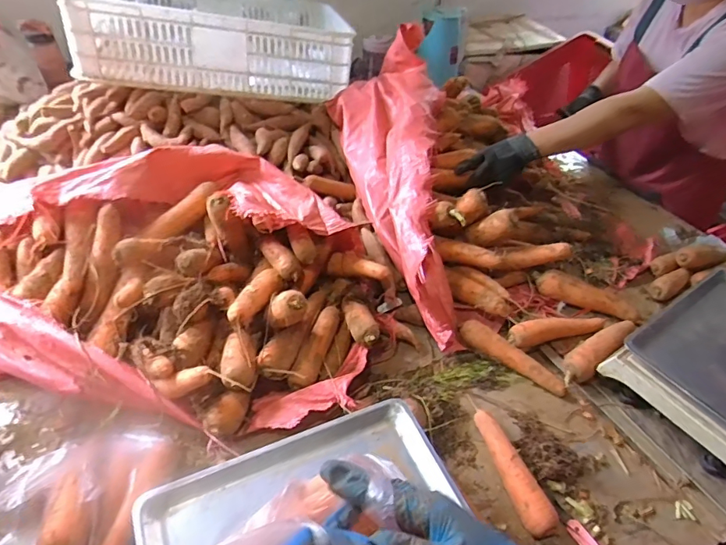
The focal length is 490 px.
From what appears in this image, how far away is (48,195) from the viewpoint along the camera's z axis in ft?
2.913

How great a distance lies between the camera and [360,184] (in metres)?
1.061

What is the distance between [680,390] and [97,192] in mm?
977

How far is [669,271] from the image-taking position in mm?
979

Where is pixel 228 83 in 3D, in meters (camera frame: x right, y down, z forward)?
(-0.304, -0.432, 1.212)

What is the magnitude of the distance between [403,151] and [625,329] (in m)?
0.534

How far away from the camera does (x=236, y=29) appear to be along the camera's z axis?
3.760ft

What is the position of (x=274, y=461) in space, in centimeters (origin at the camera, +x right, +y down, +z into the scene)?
(-10.9, 24.0, 61.6)

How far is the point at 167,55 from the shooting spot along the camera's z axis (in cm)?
115.7

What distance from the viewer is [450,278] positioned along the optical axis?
920mm

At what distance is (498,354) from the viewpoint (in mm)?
813

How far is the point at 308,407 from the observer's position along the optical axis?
716 mm

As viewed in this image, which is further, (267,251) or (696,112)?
(696,112)

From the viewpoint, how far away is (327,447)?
2.062ft

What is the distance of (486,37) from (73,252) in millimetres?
1961

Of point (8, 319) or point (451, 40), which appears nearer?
point (8, 319)

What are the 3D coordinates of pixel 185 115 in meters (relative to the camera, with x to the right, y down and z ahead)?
(-0.413, -0.366, 1.247)

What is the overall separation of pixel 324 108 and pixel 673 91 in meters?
0.779

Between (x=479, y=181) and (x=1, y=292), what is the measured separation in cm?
84.4

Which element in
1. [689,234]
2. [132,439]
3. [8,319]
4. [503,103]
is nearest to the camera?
[132,439]

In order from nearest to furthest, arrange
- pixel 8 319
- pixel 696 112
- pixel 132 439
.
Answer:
1. pixel 132 439
2. pixel 8 319
3. pixel 696 112

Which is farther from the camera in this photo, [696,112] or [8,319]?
[696,112]

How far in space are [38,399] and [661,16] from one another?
1471 mm
